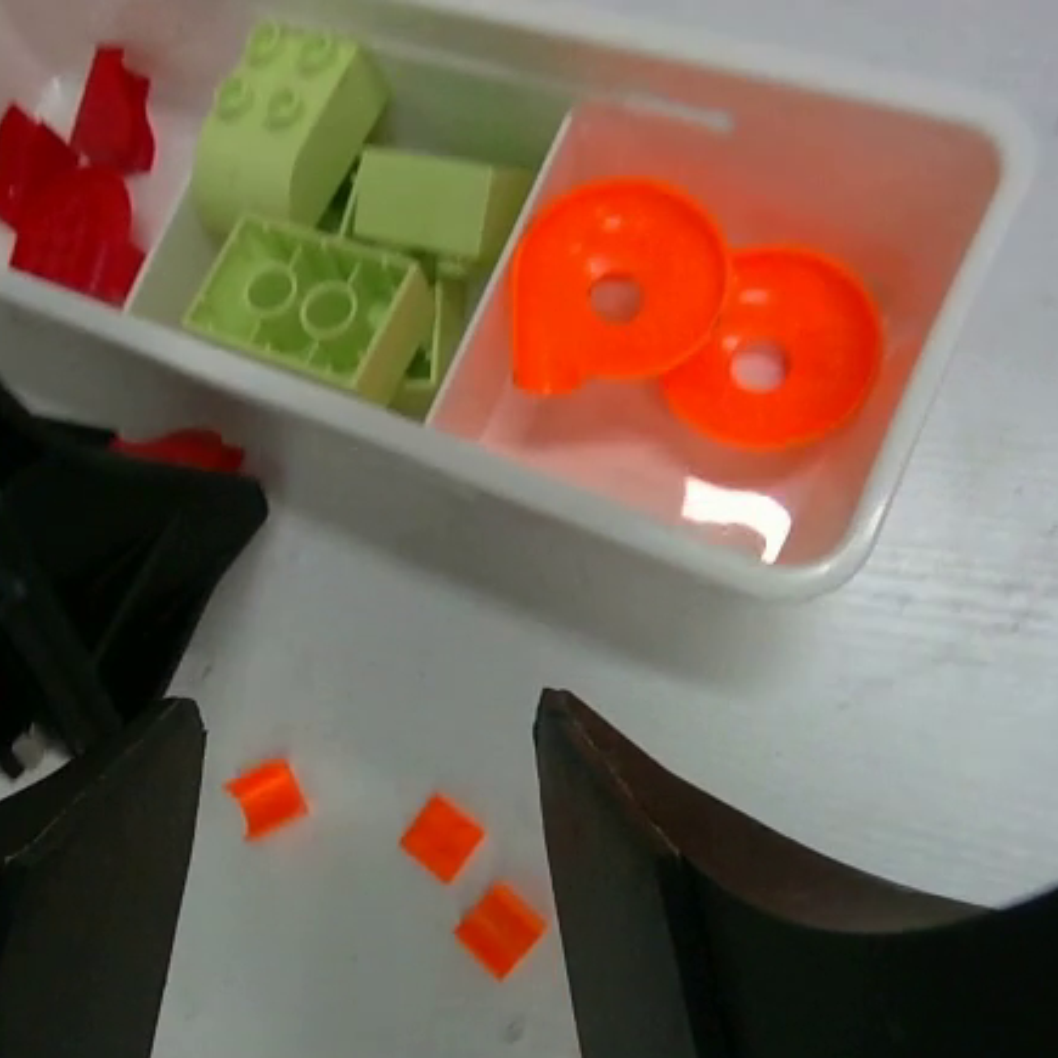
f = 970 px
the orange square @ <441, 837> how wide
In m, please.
0.015 meters

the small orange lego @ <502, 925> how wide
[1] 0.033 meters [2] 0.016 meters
2

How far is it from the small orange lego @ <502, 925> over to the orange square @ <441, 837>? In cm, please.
2.5 centimeters

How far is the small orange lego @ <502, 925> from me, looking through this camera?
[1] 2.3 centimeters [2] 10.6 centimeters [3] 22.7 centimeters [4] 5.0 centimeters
3

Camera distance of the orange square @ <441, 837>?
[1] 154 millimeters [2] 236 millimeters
2

